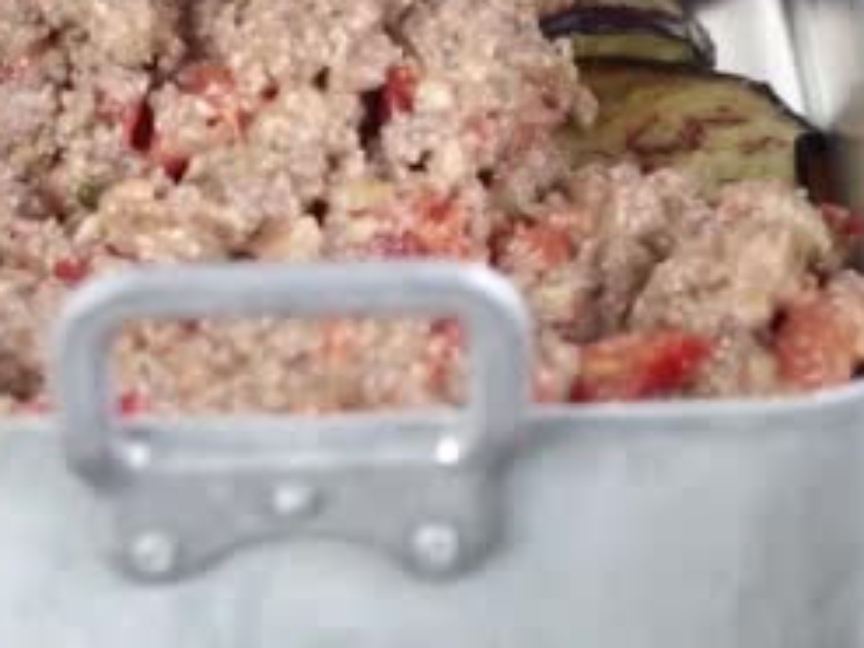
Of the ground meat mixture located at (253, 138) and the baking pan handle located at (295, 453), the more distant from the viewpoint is the ground meat mixture.
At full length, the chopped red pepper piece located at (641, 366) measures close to 26 millimetres.
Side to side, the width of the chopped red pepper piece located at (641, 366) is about 12 millimetres.
